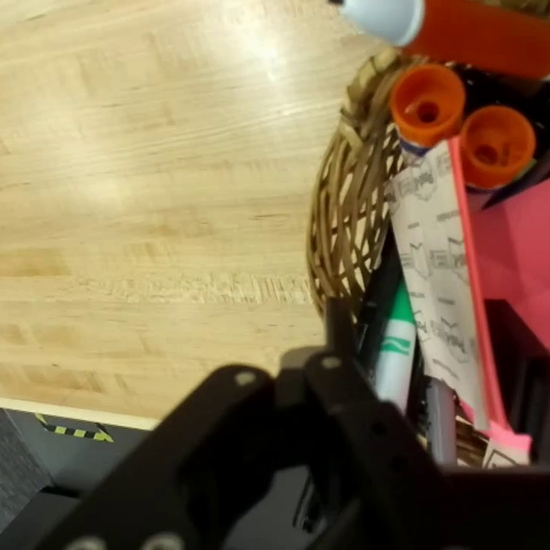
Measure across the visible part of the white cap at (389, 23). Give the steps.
Real span ≈ 1.4 cm
Edges: (353, 23), (421, 23)
Span in the image = 421 - 353 = 68 px
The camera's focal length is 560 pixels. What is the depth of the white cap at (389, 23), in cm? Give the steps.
Distance from the camera = focal length × real span / span in the image = 560 × 1.4 / 68 = 11.5 cm
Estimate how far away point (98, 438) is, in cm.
287.8
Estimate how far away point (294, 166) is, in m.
0.33
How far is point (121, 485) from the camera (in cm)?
8.7
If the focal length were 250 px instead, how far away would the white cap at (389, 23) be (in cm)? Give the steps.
Distance from the camera = focal length × real span / span in the image = 250 × 1.4 / 68 = 5.1 cm
